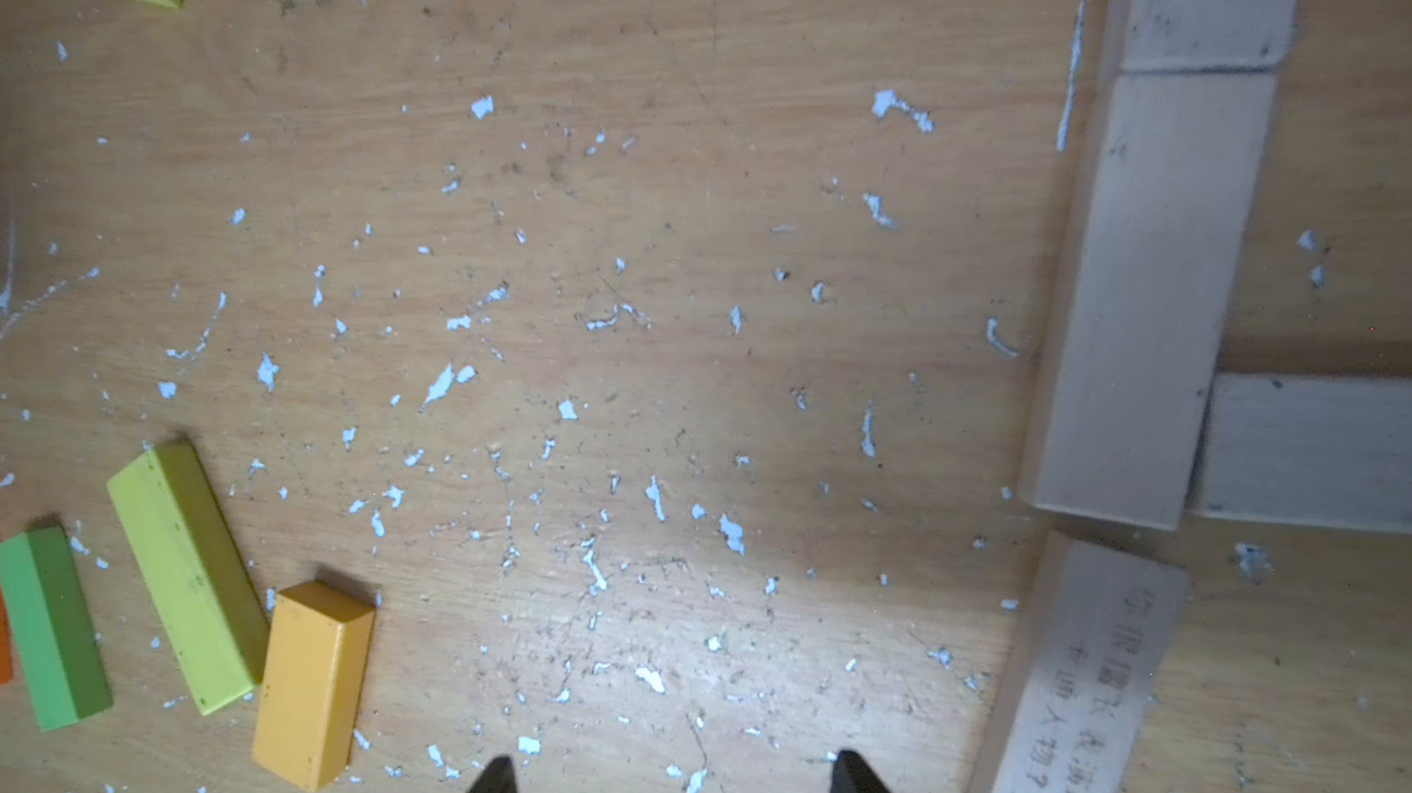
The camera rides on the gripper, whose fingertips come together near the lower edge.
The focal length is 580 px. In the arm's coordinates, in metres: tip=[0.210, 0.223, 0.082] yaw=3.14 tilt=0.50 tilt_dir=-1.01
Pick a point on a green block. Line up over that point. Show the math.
Green block: at (46, 608)
Spot straight below the gripper: (733, 630)
Gap right in the image: about -0.272 m
Gap up in the image: about -0.013 m, after correcting for the viewing angle (in raw pixels, the point is above the landing spot)
Image right, in the arm's axes = (cos(yaw), sin(yaw)) = (cos(3.14), sin(3.14)) = (-1.000, 0.002)
Image up, in the arm's axes = (-sin(yaw), cos(yaw)) = (-0.002, -1.000)
Move = gap right * image right + gap up * image up = -0.272 * (-1.000, 0.002) + (-0.013) * (-0.002, -1.000) = (0.272, 0.012) m
Target = tip + move = (0.210, 0.223) + (0.272, 0.012) = (0.482, 0.235) m
Distance to move = sqrt(0.272^2 + 0.012^2) = 0.272 m
Already lined up (within 0.02 m)? 0.272 >= 0.02, so no
